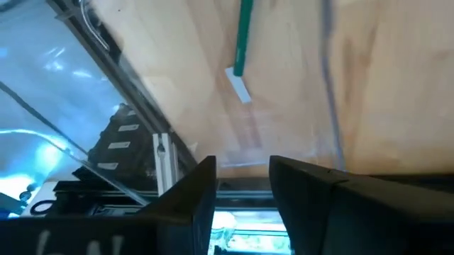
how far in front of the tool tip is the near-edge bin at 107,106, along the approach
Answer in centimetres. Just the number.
15.3
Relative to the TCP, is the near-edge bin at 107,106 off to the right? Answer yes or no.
no
